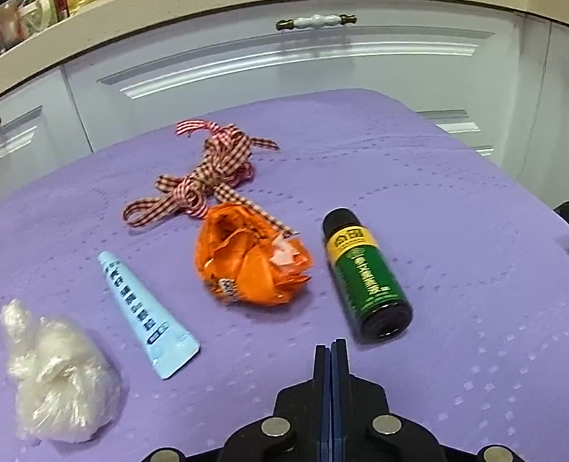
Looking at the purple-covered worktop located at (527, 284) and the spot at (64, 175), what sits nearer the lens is the purple-covered worktop located at (527, 284).
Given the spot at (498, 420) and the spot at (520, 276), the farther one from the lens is the spot at (520, 276).
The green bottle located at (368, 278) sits 5.5 in from the camera.
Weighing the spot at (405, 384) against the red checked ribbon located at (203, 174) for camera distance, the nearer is the spot at (405, 384).
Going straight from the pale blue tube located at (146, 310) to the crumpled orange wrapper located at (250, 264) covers 2.3 in.
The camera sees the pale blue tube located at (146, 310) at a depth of 6.3 in.
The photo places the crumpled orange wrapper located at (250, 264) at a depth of 5.9 in.
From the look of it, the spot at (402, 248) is 7.0 in from the camera.
